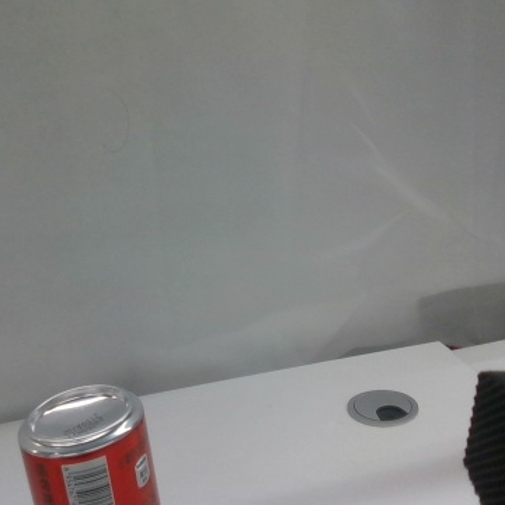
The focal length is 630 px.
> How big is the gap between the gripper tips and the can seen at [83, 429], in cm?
approx 16.8 cm
